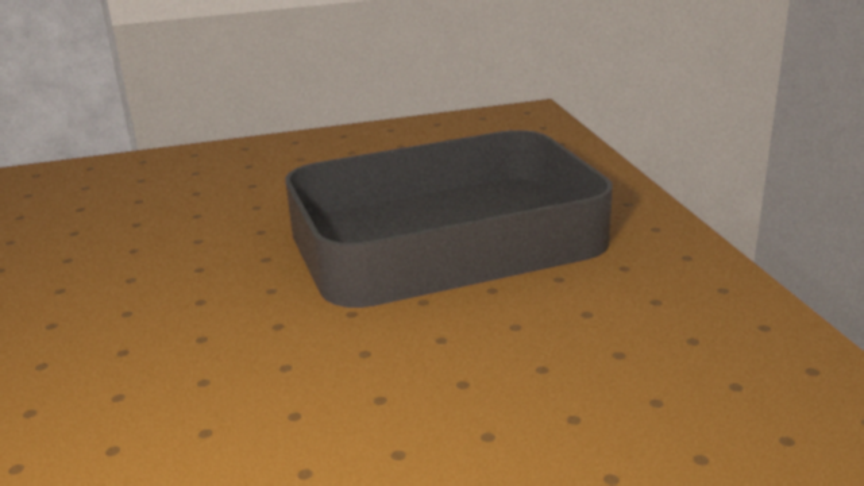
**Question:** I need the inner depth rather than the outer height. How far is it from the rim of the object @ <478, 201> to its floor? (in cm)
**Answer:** 5 centimetres

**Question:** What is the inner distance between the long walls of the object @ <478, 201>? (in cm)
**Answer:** 16 centimetres

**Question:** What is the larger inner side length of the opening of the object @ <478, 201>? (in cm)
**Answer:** 23 centimetres

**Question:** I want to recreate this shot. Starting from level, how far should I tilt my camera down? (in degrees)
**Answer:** 27 deg

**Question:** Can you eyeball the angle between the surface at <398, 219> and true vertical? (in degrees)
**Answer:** 90 deg

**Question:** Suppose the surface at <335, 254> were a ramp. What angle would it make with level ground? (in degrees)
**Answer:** 90 deg

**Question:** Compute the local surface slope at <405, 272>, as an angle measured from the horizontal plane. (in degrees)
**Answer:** 90 deg

